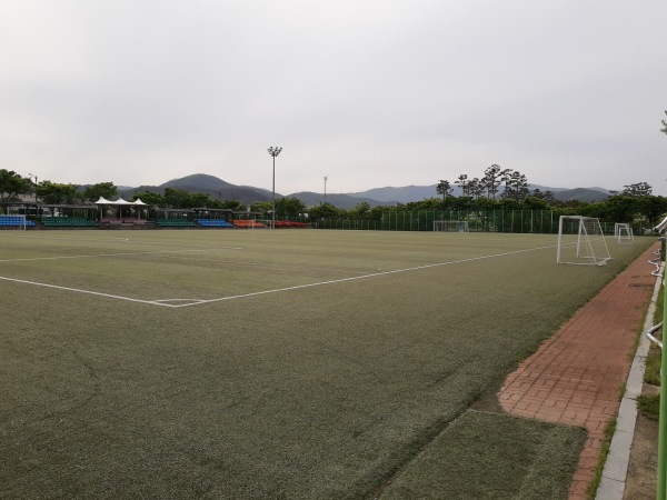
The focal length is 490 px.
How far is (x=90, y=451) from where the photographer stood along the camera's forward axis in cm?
323

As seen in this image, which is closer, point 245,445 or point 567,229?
point 245,445

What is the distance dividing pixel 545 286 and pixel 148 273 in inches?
404

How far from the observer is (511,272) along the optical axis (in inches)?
600

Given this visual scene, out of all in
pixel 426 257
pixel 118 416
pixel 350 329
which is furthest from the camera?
pixel 426 257

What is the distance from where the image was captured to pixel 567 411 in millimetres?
4148

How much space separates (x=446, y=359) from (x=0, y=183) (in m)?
87.7

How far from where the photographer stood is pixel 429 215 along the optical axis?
77.8m

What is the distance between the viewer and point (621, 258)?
72.8ft

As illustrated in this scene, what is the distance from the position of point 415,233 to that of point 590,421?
5634 centimetres

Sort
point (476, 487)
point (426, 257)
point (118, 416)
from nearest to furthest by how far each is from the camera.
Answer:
1. point (476, 487)
2. point (118, 416)
3. point (426, 257)

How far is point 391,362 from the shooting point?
540 cm

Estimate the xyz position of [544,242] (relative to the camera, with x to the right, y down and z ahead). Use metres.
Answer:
(16.47, -0.56, 38.62)

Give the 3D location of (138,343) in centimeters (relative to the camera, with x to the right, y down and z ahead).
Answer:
(-237, 114, 600)

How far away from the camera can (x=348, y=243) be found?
32062 mm

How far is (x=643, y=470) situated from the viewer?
10.3 ft

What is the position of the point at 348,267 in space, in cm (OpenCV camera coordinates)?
(49, 57, 1622)

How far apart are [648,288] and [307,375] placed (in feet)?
35.4

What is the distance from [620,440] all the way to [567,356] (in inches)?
98.1

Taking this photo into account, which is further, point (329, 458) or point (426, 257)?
point (426, 257)

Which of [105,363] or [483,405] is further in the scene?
[105,363]

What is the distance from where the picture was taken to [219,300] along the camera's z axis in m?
9.22

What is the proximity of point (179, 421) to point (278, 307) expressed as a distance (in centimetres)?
491
